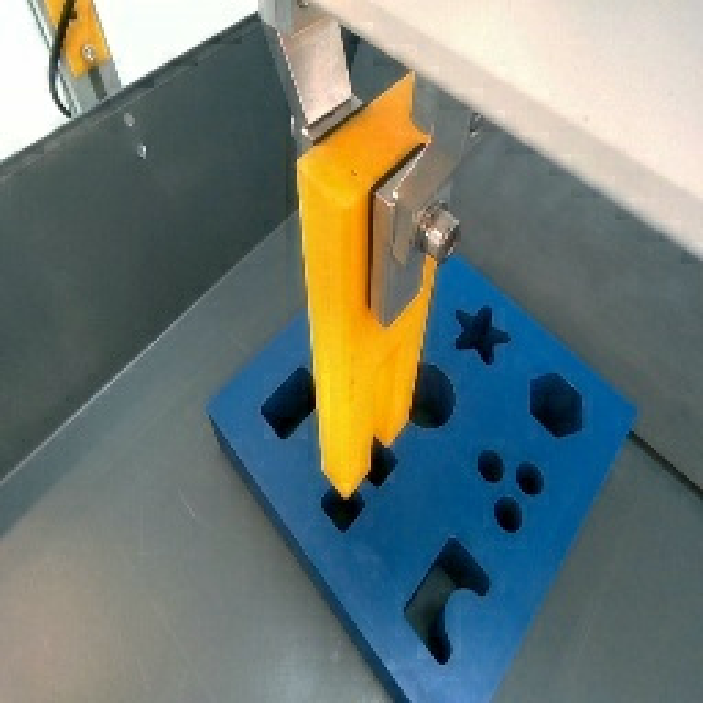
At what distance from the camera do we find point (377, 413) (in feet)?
0.688

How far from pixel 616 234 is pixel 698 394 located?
11.2 centimetres

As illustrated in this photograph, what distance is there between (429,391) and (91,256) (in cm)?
28.4

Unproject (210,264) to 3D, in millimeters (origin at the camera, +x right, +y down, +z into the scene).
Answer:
(-131, -64, 422)

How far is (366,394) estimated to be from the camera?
7.26 inches

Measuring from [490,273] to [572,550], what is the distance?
0.635 ft

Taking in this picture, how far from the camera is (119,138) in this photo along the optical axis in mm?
331

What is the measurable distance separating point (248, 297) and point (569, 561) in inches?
12.77

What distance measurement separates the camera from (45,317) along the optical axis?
0.327 meters

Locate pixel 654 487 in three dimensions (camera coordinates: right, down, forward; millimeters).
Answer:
(252, 82, 343)

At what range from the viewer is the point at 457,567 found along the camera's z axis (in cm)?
29.0

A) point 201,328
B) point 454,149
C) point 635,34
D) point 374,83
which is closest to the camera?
point 635,34

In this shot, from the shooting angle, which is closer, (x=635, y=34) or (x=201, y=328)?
(x=635, y=34)

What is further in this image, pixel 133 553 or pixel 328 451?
pixel 133 553

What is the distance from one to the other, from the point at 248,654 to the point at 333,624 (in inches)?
2.31

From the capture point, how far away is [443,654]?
25.7 centimetres

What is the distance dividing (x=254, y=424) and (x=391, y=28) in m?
0.251

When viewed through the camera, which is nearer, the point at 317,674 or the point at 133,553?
the point at 317,674

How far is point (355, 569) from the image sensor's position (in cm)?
26.4

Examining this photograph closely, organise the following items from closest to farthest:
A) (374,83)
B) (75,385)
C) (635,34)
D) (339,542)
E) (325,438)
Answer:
(635,34), (325,438), (339,542), (75,385), (374,83)

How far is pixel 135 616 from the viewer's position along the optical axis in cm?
29.5

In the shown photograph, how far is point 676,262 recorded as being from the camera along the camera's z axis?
0.334m

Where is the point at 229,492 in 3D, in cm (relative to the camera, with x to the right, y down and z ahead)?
(-8.9, 8.3, 33.5)
